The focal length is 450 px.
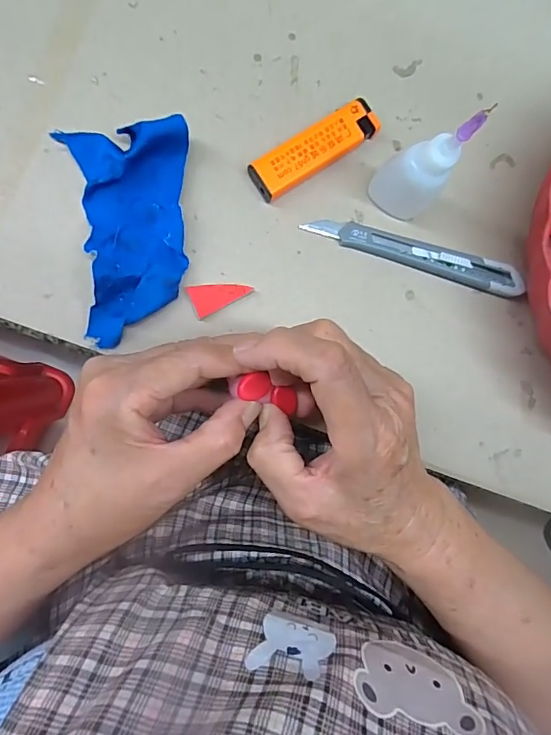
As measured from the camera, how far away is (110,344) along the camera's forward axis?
245mm

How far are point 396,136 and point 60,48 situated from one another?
19.8 cm

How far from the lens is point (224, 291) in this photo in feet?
0.84

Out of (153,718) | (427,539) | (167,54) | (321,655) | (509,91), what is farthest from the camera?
(509,91)

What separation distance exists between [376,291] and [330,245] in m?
0.04

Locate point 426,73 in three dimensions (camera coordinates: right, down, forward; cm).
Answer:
(9.4, -18.4, 28.3)

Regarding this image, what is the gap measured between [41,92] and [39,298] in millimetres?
113

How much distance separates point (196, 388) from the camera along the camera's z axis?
0.25 m

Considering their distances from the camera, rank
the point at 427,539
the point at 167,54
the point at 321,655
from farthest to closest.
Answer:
the point at 167,54
the point at 427,539
the point at 321,655

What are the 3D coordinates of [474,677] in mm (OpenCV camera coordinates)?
(90, 140, 205)

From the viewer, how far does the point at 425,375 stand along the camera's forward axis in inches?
10.98

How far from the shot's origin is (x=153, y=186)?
24.8cm

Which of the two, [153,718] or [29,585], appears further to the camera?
[29,585]

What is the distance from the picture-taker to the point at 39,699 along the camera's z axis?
0.17 metres

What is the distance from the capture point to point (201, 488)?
0.33 meters

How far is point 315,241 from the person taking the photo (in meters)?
0.27

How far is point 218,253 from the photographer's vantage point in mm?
259

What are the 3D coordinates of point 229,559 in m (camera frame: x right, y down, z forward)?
(-0.029, 0.120, 0.284)

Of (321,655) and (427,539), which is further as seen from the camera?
(427,539)

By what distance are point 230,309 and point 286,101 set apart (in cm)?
12.9

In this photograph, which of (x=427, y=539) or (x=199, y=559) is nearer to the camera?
(x=427, y=539)

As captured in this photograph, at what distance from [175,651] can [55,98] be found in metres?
0.28

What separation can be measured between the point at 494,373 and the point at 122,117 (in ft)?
0.88
